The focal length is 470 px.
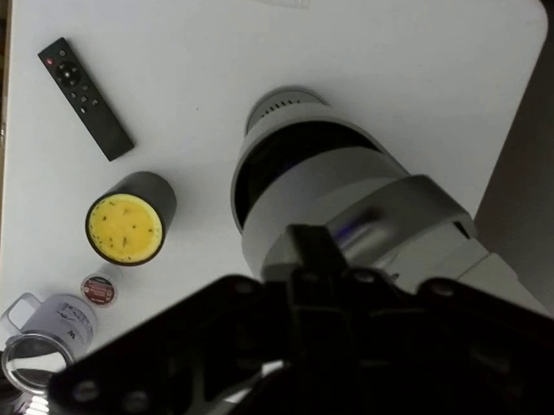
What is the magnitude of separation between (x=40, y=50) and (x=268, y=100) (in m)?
0.279

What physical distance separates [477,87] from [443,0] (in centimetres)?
10.5

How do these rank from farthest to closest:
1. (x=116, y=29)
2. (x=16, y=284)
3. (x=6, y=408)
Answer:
(x=6, y=408)
(x=16, y=284)
(x=116, y=29)

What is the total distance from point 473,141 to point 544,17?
14.7cm

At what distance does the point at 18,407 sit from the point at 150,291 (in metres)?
0.590

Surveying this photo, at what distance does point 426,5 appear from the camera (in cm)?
54.1

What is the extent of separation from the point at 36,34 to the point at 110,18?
9.1cm

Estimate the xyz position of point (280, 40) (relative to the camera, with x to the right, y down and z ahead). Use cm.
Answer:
(0.3, -19.2, 54.4)

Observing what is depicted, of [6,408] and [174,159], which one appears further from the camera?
[6,408]

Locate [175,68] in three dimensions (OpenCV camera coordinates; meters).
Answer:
(-0.121, -0.165, 0.548)

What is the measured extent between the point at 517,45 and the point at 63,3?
20.33 inches

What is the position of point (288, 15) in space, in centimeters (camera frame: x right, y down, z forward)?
(1.2, -21.7, 53.6)

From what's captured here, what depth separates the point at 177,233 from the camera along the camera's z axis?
24.20 inches

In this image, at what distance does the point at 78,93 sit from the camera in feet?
1.774

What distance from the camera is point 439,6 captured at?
1.776ft

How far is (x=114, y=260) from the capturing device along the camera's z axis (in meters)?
0.518

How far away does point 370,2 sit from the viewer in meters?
0.537

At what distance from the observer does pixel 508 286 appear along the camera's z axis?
304mm

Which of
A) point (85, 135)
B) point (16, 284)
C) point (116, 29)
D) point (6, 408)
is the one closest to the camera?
point (116, 29)

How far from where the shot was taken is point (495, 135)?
1.929 feet

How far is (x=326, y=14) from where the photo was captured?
0.538m

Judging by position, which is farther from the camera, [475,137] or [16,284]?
[16,284]

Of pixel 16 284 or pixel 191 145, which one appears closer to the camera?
pixel 191 145
